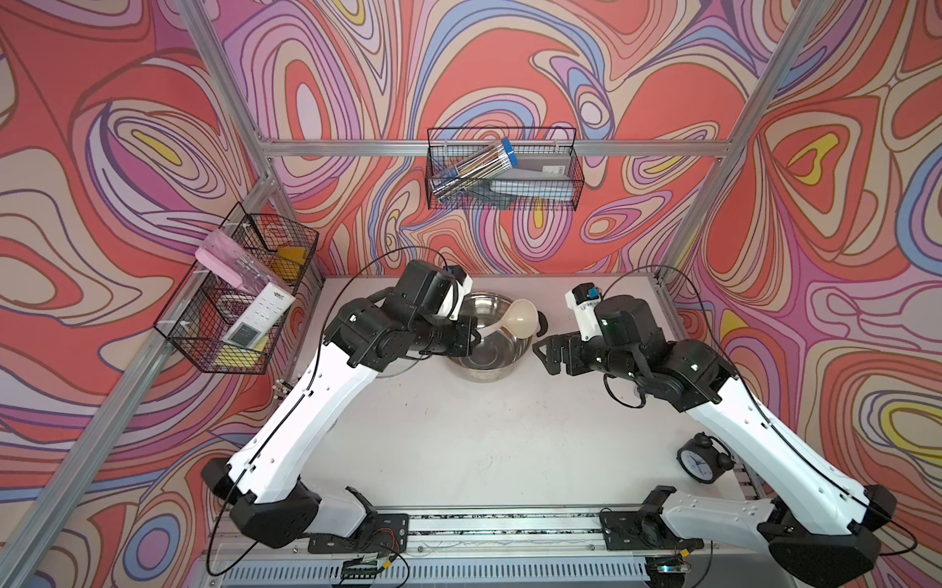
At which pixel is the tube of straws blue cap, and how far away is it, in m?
(497, 159), 0.789 m
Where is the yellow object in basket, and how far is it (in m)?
(288, 260), 0.793 m
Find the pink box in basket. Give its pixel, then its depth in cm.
(234, 259), 72.9 cm
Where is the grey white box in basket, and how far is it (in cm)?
(548, 175), 90.1 cm
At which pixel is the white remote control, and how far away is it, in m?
(264, 307), 0.692 m
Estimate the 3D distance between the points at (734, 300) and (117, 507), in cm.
132.0
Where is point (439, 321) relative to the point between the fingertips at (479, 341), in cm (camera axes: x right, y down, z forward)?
-6.1, -4.0, -11.9
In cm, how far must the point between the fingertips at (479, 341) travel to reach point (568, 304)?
17.1
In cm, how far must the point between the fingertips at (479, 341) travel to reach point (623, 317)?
26.4
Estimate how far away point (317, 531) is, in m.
0.534
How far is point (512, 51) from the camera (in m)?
0.781
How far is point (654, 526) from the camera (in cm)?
65.2
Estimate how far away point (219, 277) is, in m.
0.669
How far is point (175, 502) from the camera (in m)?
0.670
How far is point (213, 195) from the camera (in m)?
0.769
